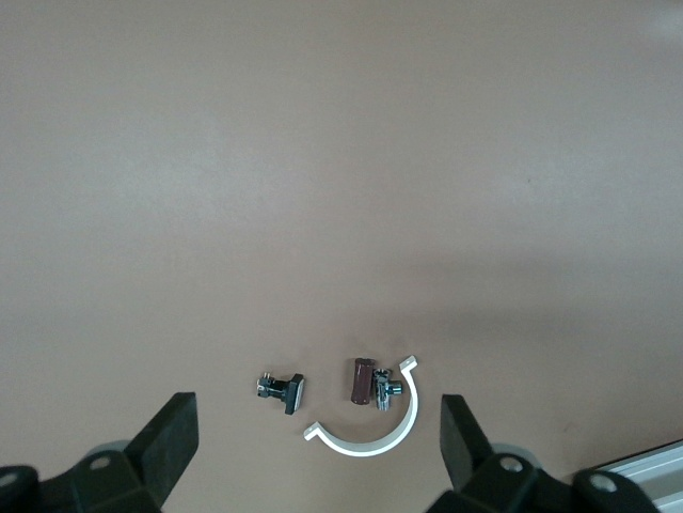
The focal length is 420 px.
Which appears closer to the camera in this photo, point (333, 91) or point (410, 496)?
point (333, 91)

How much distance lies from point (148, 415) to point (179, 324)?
5.84 inches

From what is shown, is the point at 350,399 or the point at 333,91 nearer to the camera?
the point at 333,91

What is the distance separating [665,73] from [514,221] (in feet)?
0.96

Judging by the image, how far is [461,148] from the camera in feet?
1.92

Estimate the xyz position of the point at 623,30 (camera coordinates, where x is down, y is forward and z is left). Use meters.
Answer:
(-0.322, 0.573, -0.389)

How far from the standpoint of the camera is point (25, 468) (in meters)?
0.10

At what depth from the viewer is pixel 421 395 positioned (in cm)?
62.3

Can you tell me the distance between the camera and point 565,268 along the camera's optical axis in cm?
60.9

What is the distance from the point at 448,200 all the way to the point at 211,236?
0.34m

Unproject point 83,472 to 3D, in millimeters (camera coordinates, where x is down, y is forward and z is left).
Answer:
(52, 100, 64)

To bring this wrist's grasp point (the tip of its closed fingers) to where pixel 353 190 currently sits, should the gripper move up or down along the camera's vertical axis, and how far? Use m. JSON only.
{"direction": "up", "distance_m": 0.162}

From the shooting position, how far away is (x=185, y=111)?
56.7 cm

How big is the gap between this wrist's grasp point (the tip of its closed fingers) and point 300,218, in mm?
445

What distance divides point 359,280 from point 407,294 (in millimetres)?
73

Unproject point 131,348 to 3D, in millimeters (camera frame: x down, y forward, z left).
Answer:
(128, 602, 312)

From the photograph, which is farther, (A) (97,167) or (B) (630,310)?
(B) (630,310)

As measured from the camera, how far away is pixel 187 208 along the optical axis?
22.90 inches

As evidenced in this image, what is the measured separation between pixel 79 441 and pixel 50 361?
129mm

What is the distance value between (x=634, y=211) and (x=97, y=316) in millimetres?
799

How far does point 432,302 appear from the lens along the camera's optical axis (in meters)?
0.61

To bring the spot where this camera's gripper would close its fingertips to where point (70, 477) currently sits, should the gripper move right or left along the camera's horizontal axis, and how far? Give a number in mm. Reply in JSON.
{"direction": "left", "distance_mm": 57}

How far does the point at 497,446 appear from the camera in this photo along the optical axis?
2.086ft

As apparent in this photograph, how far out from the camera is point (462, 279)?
60.6 cm

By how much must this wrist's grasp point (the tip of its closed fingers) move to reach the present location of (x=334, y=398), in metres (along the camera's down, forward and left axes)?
(0.143, 0.455, 0.005)
